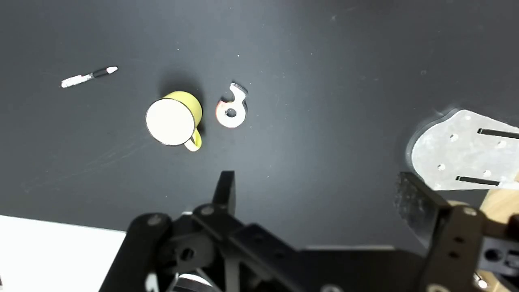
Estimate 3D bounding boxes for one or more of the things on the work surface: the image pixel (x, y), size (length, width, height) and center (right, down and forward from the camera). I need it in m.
1. yellow mug: [173, 119]; [0.110, 0.092, 0.092]; [-0.155, -0.059, 0.601] m

